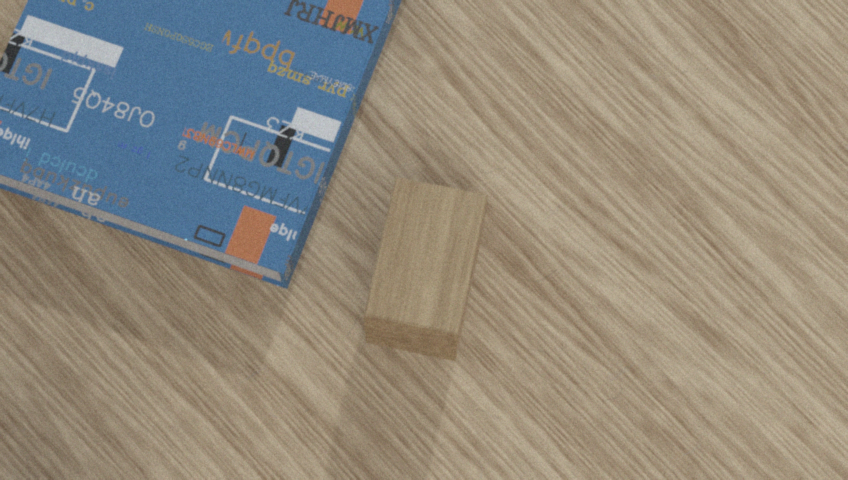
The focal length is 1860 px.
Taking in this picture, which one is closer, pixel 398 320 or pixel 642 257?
pixel 398 320

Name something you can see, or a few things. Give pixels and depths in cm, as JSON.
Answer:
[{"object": "block", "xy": [424, 268], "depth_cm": 74.9}]

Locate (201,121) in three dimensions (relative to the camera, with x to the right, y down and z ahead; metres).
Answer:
(-0.095, -0.050, 0.791)

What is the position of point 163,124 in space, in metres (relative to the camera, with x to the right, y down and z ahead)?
(-0.111, -0.049, 0.790)

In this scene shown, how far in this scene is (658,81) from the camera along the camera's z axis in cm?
82.3

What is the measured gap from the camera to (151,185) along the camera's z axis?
0.78 meters

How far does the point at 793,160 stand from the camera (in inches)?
32.00

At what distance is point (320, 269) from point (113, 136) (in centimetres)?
10.4

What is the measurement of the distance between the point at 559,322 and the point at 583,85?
10.9 centimetres

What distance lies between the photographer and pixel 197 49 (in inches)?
31.51

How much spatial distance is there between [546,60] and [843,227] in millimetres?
149

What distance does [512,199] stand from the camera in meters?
0.81

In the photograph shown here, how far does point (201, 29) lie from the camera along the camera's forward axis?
80.3 centimetres

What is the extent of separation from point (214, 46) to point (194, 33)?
0.035 feet

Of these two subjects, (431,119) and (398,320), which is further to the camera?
(431,119)

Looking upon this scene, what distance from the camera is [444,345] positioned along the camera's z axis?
2.500 feet

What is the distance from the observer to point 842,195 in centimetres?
80.8

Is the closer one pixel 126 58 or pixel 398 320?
pixel 398 320
